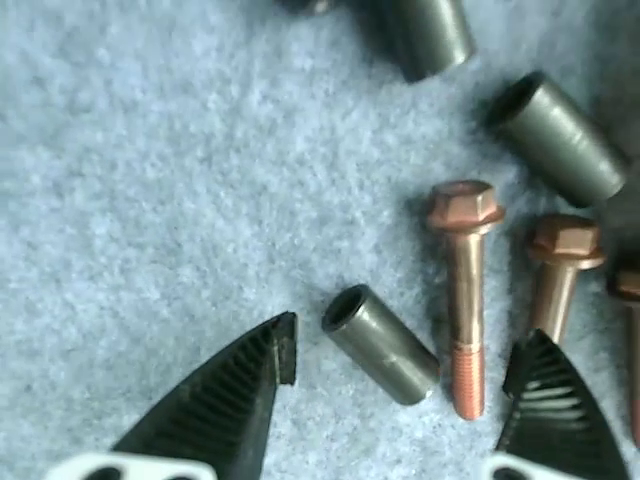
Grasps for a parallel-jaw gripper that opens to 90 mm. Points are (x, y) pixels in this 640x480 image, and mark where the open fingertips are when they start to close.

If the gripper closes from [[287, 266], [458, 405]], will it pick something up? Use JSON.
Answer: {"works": true}

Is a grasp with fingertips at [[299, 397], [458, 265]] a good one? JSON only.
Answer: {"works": false, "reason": "blocked"}

